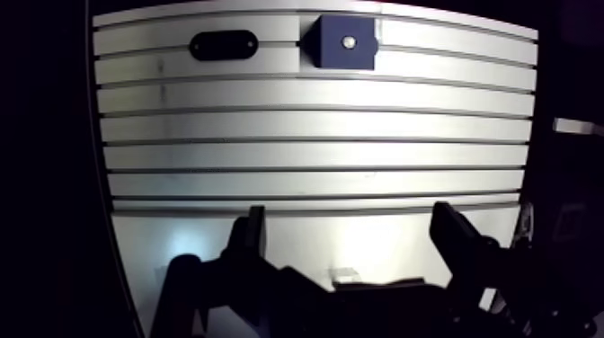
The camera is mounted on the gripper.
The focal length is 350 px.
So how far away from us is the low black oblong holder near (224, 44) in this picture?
0.482 metres
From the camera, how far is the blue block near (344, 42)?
0.435 metres
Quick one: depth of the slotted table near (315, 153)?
0.554 metres
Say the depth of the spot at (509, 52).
0.501 metres
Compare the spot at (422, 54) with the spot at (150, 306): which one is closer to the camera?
the spot at (422, 54)
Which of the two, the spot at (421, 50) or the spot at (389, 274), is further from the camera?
the spot at (389, 274)
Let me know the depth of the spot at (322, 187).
0.573 metres
